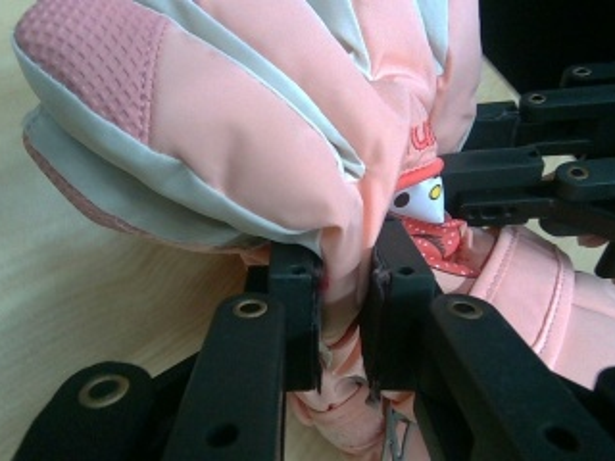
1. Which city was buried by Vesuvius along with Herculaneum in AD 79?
Pompeii
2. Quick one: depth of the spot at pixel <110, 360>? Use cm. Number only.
14.7
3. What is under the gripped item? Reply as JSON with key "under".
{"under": "light wood-look surface"}
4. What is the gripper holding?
The gripper is holding a pink padded glove.
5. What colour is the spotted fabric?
Red with white dots
